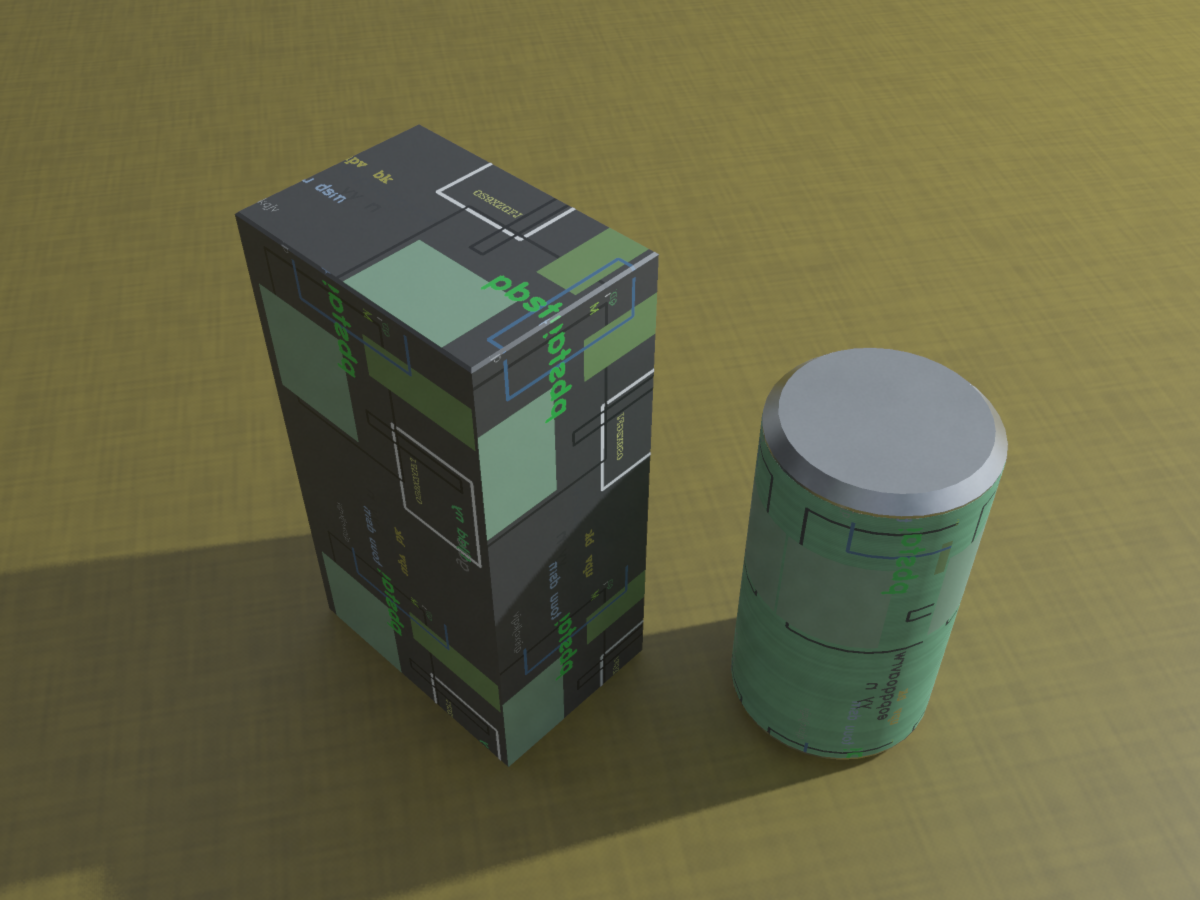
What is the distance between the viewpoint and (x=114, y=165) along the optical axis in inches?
25.80

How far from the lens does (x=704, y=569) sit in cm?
45.7

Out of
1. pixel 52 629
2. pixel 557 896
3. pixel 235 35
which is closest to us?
pixel 557 896

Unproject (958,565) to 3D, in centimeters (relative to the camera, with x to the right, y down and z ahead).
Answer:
(9.8, 3.2, 34.1)

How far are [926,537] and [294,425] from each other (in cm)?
18.7

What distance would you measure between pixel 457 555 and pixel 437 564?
0.01 metres

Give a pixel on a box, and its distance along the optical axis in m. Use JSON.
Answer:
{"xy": [465, 423], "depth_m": 0.296}

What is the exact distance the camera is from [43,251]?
1.968ft

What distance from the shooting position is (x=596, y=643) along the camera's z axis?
40.1cm

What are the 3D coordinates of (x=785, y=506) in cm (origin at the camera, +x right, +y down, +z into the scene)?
(5.0, 1.5, 33.5)

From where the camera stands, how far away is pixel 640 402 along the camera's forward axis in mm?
345

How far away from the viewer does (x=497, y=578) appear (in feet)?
1.10

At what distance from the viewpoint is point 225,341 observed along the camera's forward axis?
551 mm

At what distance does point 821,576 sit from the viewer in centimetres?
34.0

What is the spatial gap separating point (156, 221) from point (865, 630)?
0.43 m

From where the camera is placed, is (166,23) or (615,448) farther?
(166,23)

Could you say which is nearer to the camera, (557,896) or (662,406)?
(557,896)
